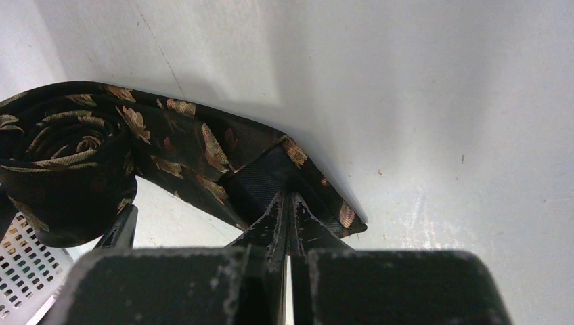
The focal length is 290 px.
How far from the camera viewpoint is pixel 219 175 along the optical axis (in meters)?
0.147

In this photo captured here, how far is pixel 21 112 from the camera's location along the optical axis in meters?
0.167

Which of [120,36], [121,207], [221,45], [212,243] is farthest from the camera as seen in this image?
[212,243]

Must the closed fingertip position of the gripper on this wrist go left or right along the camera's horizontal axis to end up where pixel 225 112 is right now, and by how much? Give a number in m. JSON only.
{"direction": "left", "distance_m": 0.031}

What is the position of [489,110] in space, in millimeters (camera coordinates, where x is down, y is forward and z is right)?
(-17, 92, 64)

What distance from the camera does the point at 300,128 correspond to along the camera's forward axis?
13.0cm

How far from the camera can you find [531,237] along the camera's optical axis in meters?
0.103

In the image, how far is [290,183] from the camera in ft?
0.449

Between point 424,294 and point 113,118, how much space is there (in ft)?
0.654

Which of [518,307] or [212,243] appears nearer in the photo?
[518,307]

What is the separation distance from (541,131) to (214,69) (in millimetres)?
128

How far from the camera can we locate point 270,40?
11.7 centimetres

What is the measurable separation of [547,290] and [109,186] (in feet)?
0.708

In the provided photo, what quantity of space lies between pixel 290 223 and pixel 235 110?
6.9 centimetres

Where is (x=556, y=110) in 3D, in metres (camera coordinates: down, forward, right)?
(-0.015, 0.084, 0.078)

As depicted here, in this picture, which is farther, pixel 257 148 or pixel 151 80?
pixel 151 80

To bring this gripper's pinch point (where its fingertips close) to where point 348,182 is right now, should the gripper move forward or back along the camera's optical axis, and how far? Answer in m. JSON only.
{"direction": "back", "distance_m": 0.019}

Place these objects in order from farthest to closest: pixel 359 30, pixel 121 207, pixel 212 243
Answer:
1. pixel 212 243
2. pixel 121 207
3. pixel 359 30

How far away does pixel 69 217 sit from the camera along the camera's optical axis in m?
0.161

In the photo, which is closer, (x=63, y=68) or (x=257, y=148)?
(x=257, y=148)

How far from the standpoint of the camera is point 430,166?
10.9 cm

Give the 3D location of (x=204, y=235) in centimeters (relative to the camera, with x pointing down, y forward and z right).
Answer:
(5.3, 21.4, -6.2)

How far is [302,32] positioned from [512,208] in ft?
0.326

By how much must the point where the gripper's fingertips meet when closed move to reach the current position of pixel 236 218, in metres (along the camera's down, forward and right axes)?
(0.013, 0.015, -0.029)

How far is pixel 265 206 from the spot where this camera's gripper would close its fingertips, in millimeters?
14

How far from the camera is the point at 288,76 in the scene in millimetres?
121

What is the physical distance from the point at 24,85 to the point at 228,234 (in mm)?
221
